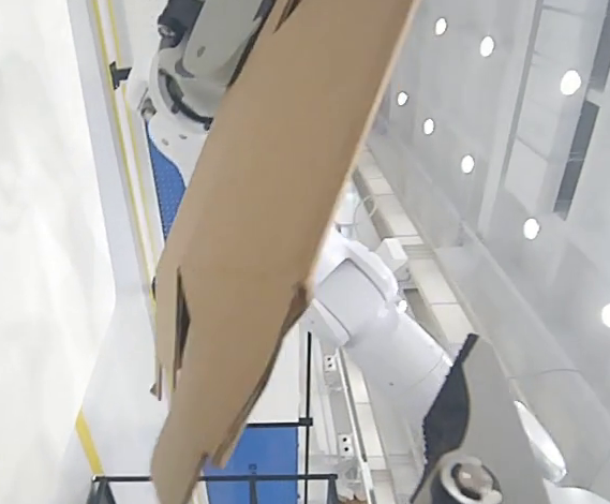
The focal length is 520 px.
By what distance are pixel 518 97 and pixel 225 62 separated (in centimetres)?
589.8

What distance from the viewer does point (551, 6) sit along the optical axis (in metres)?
5.172

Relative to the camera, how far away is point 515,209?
5.651 meters

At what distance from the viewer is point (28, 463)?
0.413m

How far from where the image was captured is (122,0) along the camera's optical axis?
8.979 ft

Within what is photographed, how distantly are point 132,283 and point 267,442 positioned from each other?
5.826 ft

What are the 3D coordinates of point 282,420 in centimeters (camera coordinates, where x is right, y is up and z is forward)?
(-16.6, -135.8, 409.1)

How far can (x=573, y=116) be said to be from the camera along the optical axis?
5030mm

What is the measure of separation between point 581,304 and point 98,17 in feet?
14.524

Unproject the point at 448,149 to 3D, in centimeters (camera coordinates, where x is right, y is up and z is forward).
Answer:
(162.0, 116.0, 652.2)

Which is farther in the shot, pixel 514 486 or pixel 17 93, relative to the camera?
pixel 17 93

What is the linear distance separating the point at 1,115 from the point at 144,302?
3159 mm

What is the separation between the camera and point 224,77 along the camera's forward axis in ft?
0.759

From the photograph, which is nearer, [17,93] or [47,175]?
[17,93]

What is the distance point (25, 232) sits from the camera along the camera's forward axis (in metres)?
0.436

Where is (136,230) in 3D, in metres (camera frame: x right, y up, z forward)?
(-1.126, 0.159, 3.387)

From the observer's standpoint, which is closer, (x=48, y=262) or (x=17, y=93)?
(x=17, y=93)

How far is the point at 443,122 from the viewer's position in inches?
259.54

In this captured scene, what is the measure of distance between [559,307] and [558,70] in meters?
2.086

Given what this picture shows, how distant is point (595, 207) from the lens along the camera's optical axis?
15.706ft

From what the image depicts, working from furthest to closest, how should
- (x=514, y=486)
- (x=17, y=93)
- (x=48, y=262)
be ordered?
(x=48, y=262), (x=17, y=93), (x=514, y=486)

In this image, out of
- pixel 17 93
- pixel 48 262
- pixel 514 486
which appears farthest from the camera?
pixel 48 262

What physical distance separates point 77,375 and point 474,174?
6.017 meters
